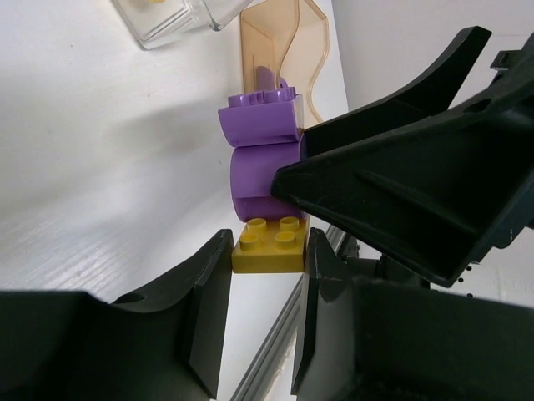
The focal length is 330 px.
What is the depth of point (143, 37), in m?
0.221
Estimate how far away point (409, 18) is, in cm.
58.2
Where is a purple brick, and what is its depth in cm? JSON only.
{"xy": [264, 117], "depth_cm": 14.0}
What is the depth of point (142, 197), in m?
0.218
